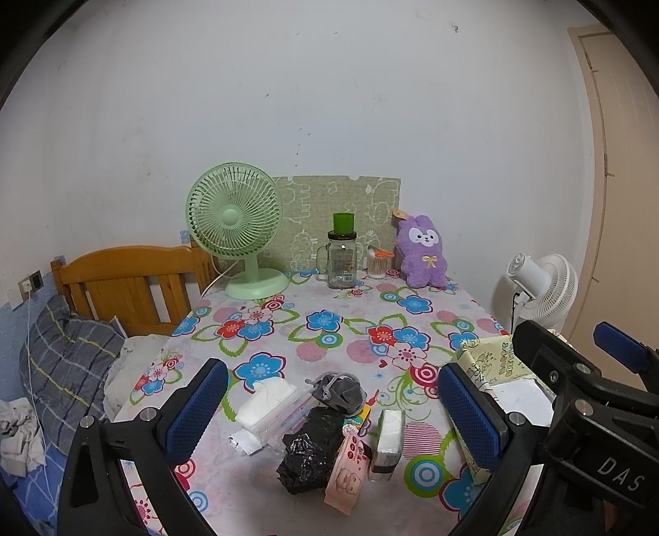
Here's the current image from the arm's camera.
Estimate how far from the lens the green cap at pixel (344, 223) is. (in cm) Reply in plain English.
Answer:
It's about 60.6 cm away.
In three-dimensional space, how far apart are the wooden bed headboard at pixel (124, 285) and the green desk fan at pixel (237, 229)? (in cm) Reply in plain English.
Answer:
Just about 63.2 cm.
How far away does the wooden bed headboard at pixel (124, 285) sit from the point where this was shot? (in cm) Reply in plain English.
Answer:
The depth is 71.6 cm.
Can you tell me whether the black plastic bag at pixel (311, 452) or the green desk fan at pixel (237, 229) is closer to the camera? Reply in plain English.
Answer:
The black plastic bag is nearer.
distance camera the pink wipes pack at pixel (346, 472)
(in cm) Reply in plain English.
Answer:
About 20.3 cm.
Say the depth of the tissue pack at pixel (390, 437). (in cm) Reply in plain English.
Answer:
About 19.8 cm.
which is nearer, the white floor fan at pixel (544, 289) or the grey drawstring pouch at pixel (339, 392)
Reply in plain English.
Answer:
The grey drawstring pouch is closer to the camera.
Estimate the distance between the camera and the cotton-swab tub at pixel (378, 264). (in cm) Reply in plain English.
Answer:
About 70.6 cm from the camera.
